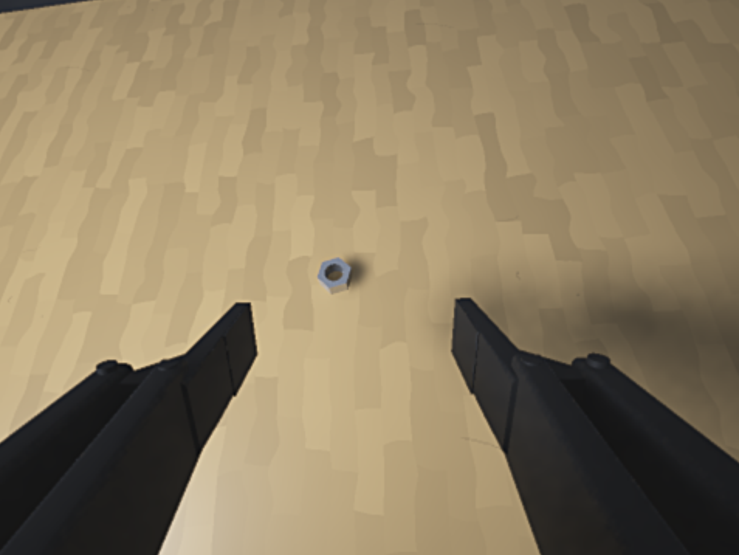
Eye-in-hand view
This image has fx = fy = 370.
the nut at x=332, y=268 depth estimate (cm): 23.8
point x=301, y=346 z-depth (cm): 22.0
point x=464, y=146 vs point x=319, y=33 nearer camera: point x=464, y=146
farther object (point x=419, y=237 | point x=660, y=13): point x=660, y=13
nearer item, point x=659, y=392 vs point x=226, y=112: point x=659, y=392
point-to-point distance the nut at x=332, y=268–point x=419, y=237 (cm): 6.2
range point x=660, y=13 to point x=226, y=112 (cm): 37.0
